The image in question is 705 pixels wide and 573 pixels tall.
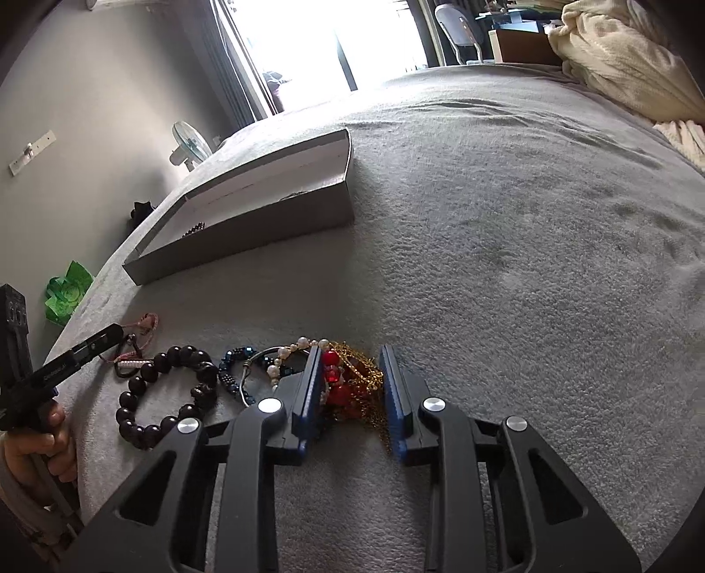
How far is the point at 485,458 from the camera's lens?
61 millimetres

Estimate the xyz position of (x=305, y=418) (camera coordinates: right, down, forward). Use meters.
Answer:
(-0.014, 0.041, 0.078)

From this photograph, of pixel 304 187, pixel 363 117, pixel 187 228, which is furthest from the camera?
pixel 363 117

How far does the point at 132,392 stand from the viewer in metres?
0.14

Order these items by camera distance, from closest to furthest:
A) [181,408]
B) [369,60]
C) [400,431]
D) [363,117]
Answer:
1. [400,431]
2. [181,408]
3. [363,117]
4. [369,60]

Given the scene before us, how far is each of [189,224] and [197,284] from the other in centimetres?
19.1

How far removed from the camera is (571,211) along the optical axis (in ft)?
0.48

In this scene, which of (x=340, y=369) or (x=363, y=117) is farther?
(x=363, y=117)

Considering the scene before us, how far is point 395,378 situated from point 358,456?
0.128ft

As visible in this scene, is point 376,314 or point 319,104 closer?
point 376,314

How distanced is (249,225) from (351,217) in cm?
8.6

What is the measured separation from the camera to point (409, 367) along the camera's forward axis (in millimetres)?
118

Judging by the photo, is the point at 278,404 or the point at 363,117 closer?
the point at 278,404

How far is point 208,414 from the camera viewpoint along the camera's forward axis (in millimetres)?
120

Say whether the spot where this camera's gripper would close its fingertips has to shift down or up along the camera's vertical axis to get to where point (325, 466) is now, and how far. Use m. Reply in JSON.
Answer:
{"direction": "down", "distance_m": 0.038}

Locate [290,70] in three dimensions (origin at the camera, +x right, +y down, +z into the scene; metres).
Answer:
(-0.644, -2.390, 2.195)

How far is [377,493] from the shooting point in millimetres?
82

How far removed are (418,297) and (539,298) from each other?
0.07m

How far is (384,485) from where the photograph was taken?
0.275ft

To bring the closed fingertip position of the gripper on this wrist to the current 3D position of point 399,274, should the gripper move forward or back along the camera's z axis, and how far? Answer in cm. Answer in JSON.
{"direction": "forward", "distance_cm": 2.9}

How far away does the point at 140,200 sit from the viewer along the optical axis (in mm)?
1286

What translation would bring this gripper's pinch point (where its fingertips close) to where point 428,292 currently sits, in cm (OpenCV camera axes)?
(4.2, -3.4, 1.3)

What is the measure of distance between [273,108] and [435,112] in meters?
2.58

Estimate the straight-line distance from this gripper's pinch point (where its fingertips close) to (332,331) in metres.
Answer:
0.02

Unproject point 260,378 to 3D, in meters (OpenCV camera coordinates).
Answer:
(-0.048, 0.048, 0.135)

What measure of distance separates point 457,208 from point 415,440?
0.550 feet

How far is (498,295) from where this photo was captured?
0.13m
